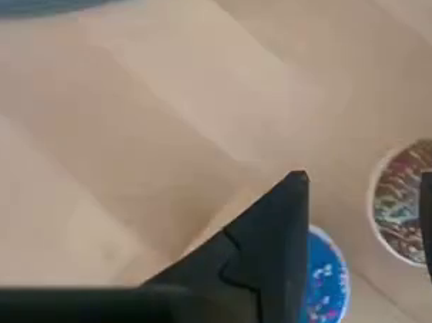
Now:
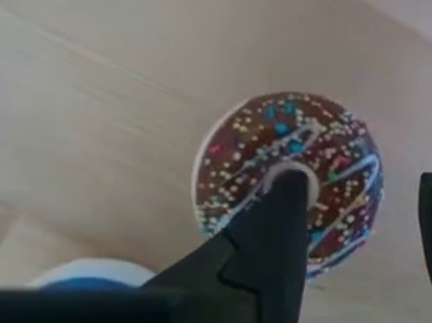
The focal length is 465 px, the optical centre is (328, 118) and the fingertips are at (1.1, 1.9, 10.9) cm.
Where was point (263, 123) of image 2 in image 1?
[429, 154]
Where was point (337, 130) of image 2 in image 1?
out of view
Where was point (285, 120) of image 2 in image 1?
out of view
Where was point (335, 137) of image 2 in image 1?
out of view
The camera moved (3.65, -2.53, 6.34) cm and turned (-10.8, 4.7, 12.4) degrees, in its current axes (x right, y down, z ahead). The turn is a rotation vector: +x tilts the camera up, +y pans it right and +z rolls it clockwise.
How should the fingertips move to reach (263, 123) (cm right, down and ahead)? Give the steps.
Match in image 1: (429, 154)
Lens distortion: small
Without the rotation = (429, 154) rotated by (10.8, -4.7, -12.4) degrees = (386, 48)
Shift in x = 386 − 263 = 123 px
Pixels from centre = 386 − 328 = 58 px
Depth = (focal length × move right − pixels from centre × move ahead) ÷ shift = (465 × 3.65 − 58 × 6.34) ÷ 123 = (1697.25 − 367.72) ÷ 123 = 1329.53 ÷ 123 = 10.8 cm
Right of the camera = (x − centre x) × depth ÷ focal length = (263 − 328) × 10.8 ÷ 465 = -1.5 cm
Down from the camera = (y − centre y) × depth ÷ focal length = (123 − 118) × 10.8 ÷ 465 = 0.1 cm
From the fingertips = (right, down, depth) − fingertips = (-1.5, 0.1, 10.8) − (1.1, 1.9, 10.9) = (-2.6, -1.8, -0.1) cm
Would the fingertips close on that exact spot? maybe
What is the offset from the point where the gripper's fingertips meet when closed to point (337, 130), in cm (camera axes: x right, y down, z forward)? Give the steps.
Match in image 1: out of view, so can't triangulate
Estimated depth ≈ 10.9 cm
Right of the camera = (x − centre x) × depth ÷ focal length = (337 − 328) × 10.9 ÷ 465 = 0.2 cm
Down from the camera = (y − centre y) × depth ÷ focal length = (130 − 118) × 10.9 ÷ 465 = 0.3 cm
From the fingertips = (right, down, depth) − fingertips = (0.2, 0.3, 10.9) − (1.1, 1.9, 10.9) = (-0.9, -1.6, 0.0) cm
Would the fingertips close on that exact spot? maybe
